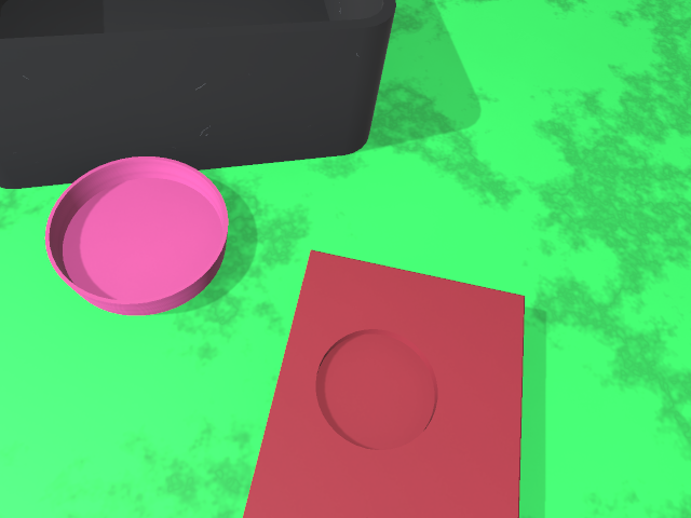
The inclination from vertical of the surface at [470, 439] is 90°.
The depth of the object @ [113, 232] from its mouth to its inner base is 9 millimetres.
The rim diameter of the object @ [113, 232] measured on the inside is 54 millimetres.
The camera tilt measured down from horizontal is 60°.
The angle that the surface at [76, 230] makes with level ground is 0°.
